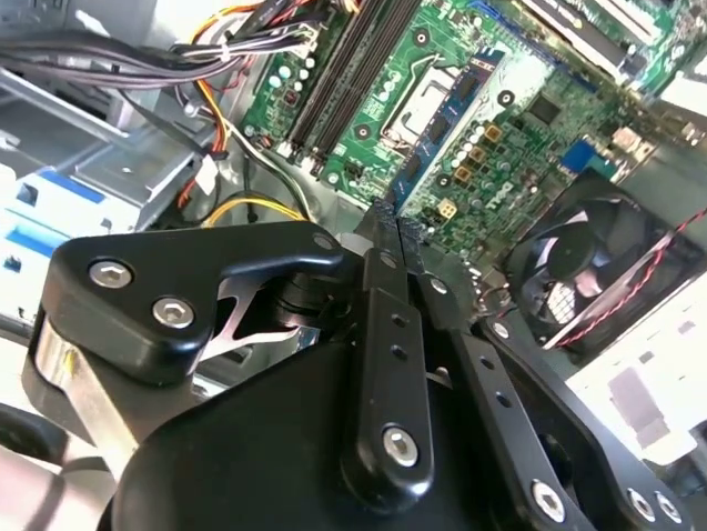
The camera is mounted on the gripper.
> How distant is the round fan seen at column 598, row 266 from point column 440, row 132?
142 mm.
> How distant is point column 460, row 229 from point column 454, row 481?
317 mm.
> How distant is point column 571, row 443 from point column 543, row 154?
290 mm.
> How distant is point column 487, row 429 from point column 73, row 54?
237 mm.
> For the round fan seen at column 598, row 266 and point column 571, row 443, whose distance to the camera is larger?
The round fan seen at column 598, row 266.
> Work out how far point column 440, row 132 is from the camera's viewpoint.
174 mm.
> between point column 454, row 481 and point column 543, row 154 which is further from camera
Point column 543, row 154.
